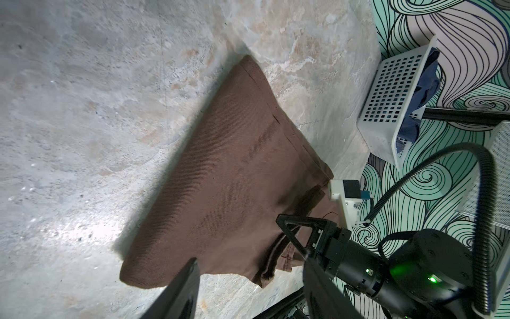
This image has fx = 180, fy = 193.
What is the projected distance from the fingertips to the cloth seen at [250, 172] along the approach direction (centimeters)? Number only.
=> 15.7
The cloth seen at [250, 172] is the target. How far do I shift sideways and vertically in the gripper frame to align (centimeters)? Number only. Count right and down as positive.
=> (0.2, 3.4)
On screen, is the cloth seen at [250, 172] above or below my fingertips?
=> above
